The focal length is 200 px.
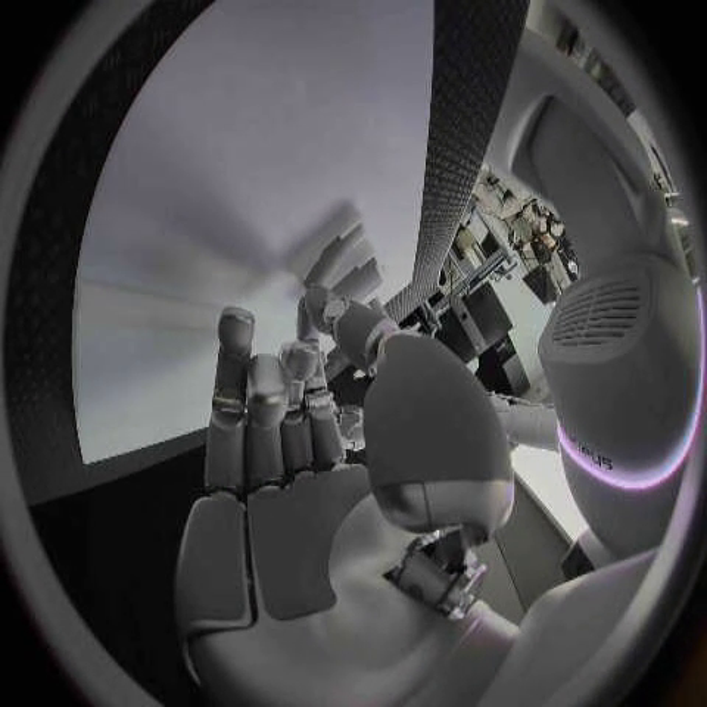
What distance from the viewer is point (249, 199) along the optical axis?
74 mm

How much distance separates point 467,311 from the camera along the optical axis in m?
1.127

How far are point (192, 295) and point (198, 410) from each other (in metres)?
0.167

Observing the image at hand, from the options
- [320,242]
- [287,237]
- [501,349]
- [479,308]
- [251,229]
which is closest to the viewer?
[251,229]

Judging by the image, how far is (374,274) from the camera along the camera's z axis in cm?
15.0

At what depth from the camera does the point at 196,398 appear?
17.7 cm

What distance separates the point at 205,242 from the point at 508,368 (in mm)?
3476

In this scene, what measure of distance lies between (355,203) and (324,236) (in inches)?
1.08

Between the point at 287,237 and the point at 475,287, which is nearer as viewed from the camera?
the point at 287,237

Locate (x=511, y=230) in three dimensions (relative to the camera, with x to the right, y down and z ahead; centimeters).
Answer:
(202.4, -121.1, 177.6)

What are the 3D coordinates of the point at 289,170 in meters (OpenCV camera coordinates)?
(-0.027, -0.067, 0.074)

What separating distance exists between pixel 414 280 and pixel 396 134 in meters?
0.327

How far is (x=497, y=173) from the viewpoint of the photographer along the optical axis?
4.384 feet

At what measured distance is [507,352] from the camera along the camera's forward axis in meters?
2.479

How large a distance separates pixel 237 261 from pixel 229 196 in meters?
0.035

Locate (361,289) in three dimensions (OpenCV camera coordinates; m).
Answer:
(0.011, -0.040, 0.153)

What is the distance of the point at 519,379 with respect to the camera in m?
2.360

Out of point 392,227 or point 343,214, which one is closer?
point 343,214

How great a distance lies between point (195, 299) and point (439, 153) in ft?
0.647

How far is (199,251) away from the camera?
75 mm

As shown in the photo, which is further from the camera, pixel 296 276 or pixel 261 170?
pixel 296 276

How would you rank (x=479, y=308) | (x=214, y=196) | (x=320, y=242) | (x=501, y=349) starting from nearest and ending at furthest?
(x=214, y=196)
(x=320, y=242)
(x=479, y=308)
(x=501, y=349)

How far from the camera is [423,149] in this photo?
103 millimetres
